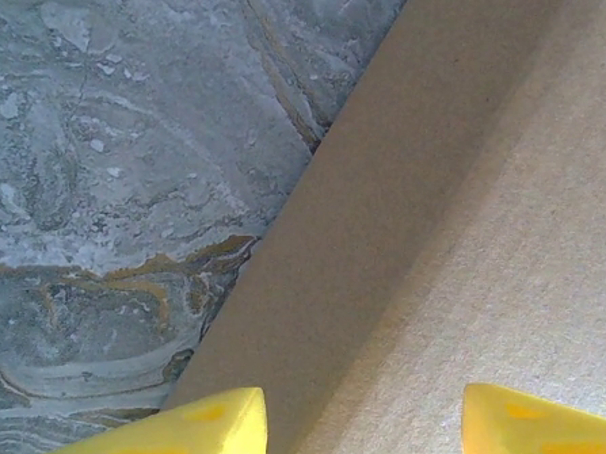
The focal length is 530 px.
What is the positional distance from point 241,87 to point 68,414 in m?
0.092

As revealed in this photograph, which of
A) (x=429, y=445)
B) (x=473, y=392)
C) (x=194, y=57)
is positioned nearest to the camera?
(x=473, y=392)

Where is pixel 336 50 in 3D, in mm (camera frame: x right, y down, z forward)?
(9, -46, 136)

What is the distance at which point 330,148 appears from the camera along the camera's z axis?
137 mm

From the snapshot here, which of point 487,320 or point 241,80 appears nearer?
point 487,320

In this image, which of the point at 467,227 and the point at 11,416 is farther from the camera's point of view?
the point at 11,416

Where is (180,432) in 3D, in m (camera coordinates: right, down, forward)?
(-0.017, 0.029, 0.076)

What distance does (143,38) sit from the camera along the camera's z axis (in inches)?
4.80

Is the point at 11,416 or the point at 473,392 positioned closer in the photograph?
the point at 473,392

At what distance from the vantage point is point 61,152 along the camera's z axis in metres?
0.123

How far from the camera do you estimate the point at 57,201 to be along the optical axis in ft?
0.412

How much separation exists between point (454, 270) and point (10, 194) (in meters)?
0.097

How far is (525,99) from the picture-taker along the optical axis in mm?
92

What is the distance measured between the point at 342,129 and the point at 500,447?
8.9cm

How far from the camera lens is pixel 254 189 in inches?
5.47

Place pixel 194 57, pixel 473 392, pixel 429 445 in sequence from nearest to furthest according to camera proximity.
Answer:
1. pixel 473 392
2. pixel 429 445
3. pixel 194 57

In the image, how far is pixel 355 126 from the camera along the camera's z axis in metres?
0.132

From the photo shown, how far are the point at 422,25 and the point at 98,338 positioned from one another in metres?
0.111

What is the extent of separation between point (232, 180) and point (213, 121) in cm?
1.6

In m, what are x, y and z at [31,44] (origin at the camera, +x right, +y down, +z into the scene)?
(-0.057, -0.039, 0.116)

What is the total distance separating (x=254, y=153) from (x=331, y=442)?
0.072m

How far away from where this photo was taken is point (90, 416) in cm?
14.1

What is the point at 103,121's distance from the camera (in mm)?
124
